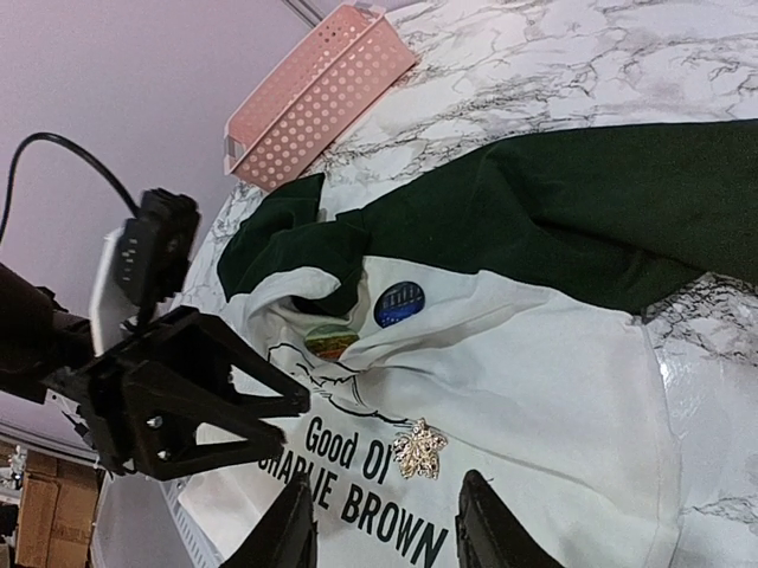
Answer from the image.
Prompt: In a NumPy image array indexed as img[row, col] with row 0 at the top, is the row index of the round blue badge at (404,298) smaller than that of the sparkling jewelled brooch?
[A] no
[B] yes
Response: B

Prompt: Treating the image as a 2D array with row 0 at the bottom, is the round blue badge in a higher-numbered row than the sparkling jewelled brooch?
[A] yes
[B] no
Response: A

